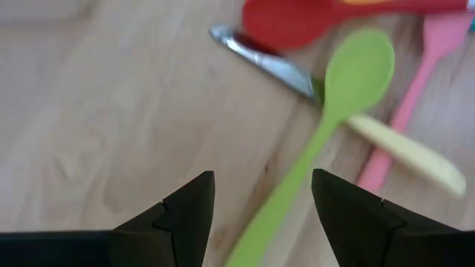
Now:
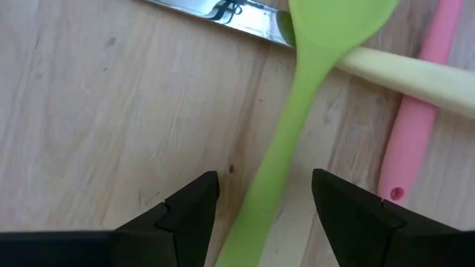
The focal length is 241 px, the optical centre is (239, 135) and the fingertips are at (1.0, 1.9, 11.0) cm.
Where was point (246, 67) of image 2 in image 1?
[288, 110]
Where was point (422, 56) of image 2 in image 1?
[391, 122]
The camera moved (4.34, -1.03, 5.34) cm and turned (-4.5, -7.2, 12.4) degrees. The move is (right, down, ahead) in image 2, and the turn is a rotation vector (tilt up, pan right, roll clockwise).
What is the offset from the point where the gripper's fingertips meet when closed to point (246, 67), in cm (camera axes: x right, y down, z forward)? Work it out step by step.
Match in image 1: (288, 110)
Lens distortion: small
Without the rotation = (288, 110) rotated by (4.5, 7.2, -12.4) degrees = (312, 76)
Disparity in x = 312 - 246 = 66 px
Pixels from centre = 312 - 239 = 73 px
Depth = (focal length · move right - pixels from centre · move ahead) / disparity = (241 · 4.34 - 73 · 5.34) / 66 = (1045.94 - 389.82) / 66 = 656.12 / 66 = 9.9 cm
Right of the camera = (x - centre x) · depth / focal length = (246 - 239) · 9.9 / 241 = 0.3 cm
Down from the camera = (y - centre y) · depth / focal length = (67 - 135) · 9.9 / 241 = -2.8 cm
Offset = (right, down, depth) - fingertips = (0.3, -2.8, 9.9) - (1.0, 1.9, 11.0) = (-0.7, -4.7, -1.1) cm
Between the fingers? no
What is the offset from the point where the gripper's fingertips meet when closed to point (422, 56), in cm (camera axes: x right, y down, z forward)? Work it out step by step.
Match in image 1: (391, 122)
Lens distortion: small
Without the rotation = (391, 122) rotated by (4.5, 7.2, -12.4) degrees = (430, 61)
Disparity in x = 430 - 422 = 8 px, too small to triangulate
Depth ≈ 9.7 cm
Right of the camera ≈ 7.5 cm
Down from the camera ≈ -3.2 cm
Offset = (right, down, depth) - fingertips = (7.5, -3.2, 9.7) - (1.0, 1.9, 11.0) = (6.5, -5.1, -1.3) cm
Between the fingers? no
